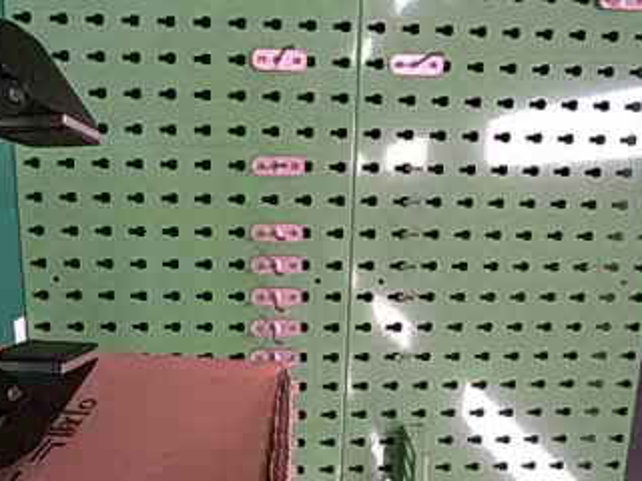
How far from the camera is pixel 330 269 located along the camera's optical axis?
0.682 m

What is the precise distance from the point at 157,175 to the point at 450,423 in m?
0.630

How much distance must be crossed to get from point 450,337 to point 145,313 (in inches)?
19.39

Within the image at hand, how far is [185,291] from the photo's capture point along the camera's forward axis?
659 mm

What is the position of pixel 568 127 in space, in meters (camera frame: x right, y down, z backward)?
(0.376, -0.173, -0.695)

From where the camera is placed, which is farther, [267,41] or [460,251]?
[460,251]

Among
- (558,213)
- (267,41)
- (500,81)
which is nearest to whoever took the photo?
(267,41)

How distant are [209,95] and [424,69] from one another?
1.053 feet

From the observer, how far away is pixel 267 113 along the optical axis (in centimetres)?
63.3

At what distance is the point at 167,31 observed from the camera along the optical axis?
23.49 inches

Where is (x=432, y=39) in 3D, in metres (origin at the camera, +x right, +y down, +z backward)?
(0.160, -0.294, -0.647)

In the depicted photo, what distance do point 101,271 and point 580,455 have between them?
86.9cm

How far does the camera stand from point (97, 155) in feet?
1.996

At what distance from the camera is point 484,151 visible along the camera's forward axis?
2.244ft

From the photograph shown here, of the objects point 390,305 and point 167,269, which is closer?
point 167,269

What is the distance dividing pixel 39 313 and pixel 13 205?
171 millimetres

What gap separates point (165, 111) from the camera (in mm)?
613

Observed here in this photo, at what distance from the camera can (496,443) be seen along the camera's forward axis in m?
0.768

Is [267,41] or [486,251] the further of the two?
[486,251]

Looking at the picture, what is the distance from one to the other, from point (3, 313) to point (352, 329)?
54.0cm

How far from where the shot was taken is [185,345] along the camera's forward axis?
0.675 m

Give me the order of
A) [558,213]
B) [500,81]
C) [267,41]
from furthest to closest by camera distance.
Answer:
[558,213], [500,81], [267,41]

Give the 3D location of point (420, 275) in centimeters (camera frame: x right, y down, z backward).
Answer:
(15.5, 5.6, -70.4)
